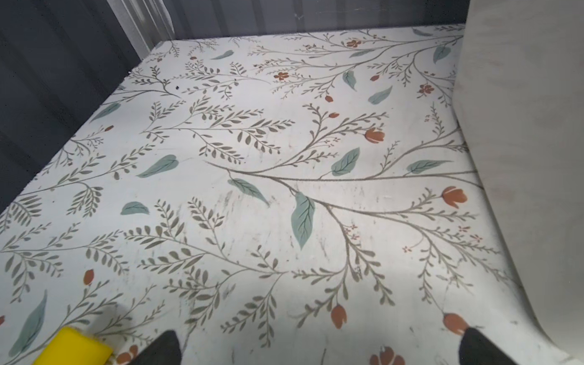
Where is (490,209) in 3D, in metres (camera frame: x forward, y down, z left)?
(0.162, 0.016, -0.122)

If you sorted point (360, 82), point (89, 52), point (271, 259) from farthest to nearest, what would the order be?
point (89, 52) → point (360, 82) → point (271, 259)

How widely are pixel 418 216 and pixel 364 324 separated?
6.9 cm

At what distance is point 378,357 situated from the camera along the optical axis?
129 millimetres

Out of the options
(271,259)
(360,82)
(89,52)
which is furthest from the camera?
(89,52)

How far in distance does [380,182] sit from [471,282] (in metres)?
0.08

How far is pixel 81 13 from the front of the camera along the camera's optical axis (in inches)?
13.53

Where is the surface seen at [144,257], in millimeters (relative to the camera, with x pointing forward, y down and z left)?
(188, 45, 92)

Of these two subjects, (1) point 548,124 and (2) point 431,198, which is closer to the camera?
(1) point 548,124

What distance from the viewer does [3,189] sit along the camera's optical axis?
0.903 ft

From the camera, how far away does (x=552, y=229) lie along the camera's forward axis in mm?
104

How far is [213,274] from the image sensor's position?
17.2cm

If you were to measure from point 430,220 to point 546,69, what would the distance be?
92 mm

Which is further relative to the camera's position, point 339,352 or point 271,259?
point 271,259

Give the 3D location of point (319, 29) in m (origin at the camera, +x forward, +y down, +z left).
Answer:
(0.391, -0.200, -0.040)

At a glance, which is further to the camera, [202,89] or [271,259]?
[202,89]

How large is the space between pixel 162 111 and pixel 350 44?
21.0 cm

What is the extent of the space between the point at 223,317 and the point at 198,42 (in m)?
0.33

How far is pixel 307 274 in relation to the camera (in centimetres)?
16.0

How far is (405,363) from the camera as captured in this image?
125 mm

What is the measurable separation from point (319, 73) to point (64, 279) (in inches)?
9.96

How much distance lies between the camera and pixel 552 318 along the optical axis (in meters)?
0.11

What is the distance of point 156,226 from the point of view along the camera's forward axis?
0.662 feet
